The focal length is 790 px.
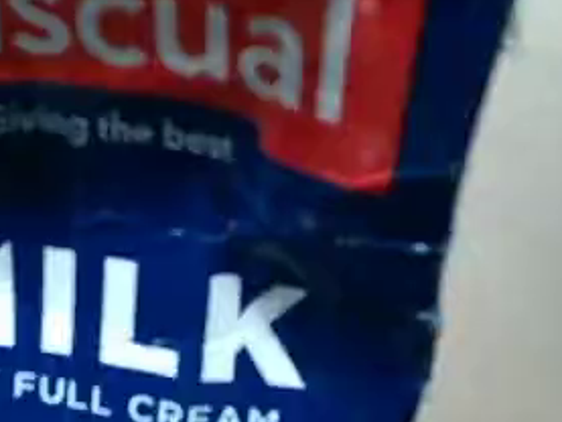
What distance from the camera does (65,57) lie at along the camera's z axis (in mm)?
60

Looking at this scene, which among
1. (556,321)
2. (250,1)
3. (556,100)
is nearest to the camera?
(250,1)

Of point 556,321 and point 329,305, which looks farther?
point 556,321

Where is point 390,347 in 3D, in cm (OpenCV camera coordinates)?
(1.0, 1.2, 7.4)

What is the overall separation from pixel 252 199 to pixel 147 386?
21 millimetres

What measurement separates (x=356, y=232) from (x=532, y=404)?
0.673 ft

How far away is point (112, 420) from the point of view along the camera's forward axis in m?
0.074

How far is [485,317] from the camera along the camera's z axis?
279mm

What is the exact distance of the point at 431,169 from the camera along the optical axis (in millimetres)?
64

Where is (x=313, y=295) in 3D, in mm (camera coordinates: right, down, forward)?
(3, 7, 70)

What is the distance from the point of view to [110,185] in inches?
2.59

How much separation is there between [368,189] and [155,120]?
0.018 m

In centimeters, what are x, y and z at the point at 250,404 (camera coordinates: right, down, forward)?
(-0.3, 1.8, 7.4)

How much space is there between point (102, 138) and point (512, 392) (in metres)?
0.217

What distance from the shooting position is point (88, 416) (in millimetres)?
74

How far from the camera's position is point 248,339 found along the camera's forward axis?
0.072 metres

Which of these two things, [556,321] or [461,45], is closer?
[461,45]

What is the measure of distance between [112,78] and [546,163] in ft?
1.046

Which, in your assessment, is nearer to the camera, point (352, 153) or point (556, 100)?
point (352, 153)

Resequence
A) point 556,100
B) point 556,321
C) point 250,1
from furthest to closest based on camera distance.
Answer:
point 556,100, point 556,321, point 250,1

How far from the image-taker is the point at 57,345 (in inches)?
2.83

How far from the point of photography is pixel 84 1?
5.8 cm
